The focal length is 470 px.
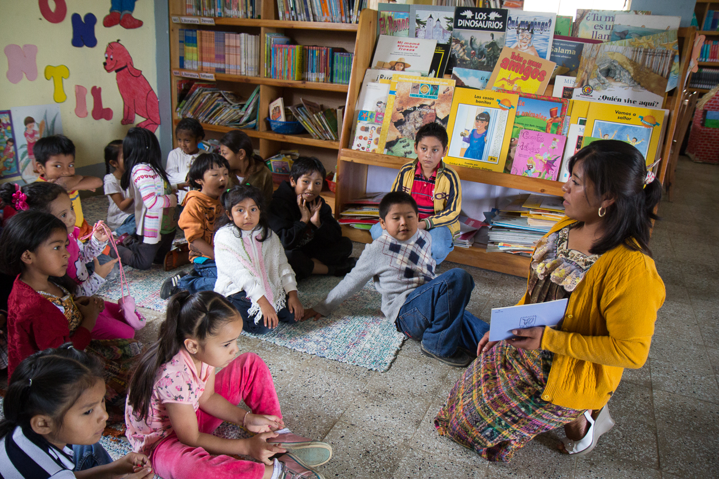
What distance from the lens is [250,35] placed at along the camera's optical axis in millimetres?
3760

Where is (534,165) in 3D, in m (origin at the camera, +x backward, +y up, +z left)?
(-2.80, 0.44, -1.05)

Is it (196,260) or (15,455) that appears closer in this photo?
(15,455)

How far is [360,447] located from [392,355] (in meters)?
0.56

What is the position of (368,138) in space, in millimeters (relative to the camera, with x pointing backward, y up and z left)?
(-3166, 681, -63)

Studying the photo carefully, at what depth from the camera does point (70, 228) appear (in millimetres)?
1991

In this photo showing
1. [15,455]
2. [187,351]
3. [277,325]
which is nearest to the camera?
[15,455]

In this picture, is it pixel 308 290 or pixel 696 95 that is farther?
pixel 696 95

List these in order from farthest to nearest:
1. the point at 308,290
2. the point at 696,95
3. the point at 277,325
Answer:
the point at 696,95
the point at 308,290
the point at 277,325

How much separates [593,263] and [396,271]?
1003 mm

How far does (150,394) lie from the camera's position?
125 centimetres

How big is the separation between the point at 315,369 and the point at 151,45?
3.46m

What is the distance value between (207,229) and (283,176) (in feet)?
4.67

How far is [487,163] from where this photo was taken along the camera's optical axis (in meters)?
2.90

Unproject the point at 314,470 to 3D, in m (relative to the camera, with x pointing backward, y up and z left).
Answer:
(-1.41, -0.69, 0.13)

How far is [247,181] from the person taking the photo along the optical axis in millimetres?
2959

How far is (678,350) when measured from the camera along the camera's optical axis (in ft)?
7.40

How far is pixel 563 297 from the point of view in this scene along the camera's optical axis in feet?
4.51

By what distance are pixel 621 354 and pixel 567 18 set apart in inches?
91.9

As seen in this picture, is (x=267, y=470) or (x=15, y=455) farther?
(x=267, y=470)

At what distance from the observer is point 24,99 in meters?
3.21

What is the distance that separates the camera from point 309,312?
2.27m

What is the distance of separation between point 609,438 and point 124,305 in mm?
1952
